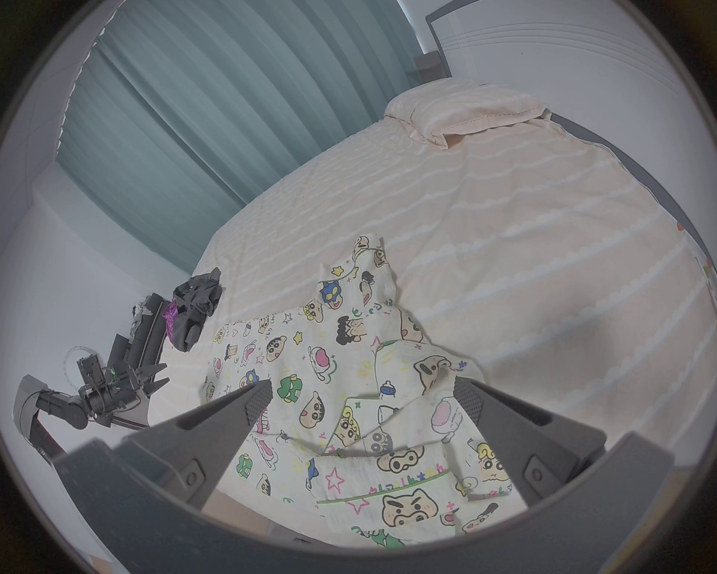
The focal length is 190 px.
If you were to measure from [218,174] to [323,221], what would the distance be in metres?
1.457

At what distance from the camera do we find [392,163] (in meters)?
0.491

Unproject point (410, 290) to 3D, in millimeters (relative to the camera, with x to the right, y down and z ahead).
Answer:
(74, 4, 267)

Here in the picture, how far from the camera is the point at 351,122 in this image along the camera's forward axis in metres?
1.076

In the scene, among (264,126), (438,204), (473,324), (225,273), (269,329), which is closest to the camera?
(473,324)

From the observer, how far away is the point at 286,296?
0.407 metres

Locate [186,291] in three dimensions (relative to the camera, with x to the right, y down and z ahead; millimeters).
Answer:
(-745, 17, 669)

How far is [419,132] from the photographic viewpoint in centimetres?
47.0

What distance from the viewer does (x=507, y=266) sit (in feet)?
0.709

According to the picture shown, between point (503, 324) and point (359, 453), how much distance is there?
8.96 inches

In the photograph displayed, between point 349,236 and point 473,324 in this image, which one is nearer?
point 473,324

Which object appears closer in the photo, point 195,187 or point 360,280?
point 360,280

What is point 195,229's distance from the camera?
5.152ft

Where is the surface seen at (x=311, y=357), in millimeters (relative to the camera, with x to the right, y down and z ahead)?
(-72, 106, 280)

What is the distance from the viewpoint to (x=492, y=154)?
32.8 centimetres

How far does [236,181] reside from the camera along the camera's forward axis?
1.292 metres

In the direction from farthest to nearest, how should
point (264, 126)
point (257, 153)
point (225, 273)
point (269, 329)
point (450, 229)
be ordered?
point (257, 153) → point (264, 126) → point (225, 273) → point (269, 329) → point (450, 229)

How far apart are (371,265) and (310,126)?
4.440 ft

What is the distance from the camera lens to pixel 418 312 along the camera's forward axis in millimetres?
250

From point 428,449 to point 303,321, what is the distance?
26.5 cm

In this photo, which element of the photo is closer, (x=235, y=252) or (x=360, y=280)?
(x=360, y=280)

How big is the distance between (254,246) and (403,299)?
24.76 inches

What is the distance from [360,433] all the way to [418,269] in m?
0.226
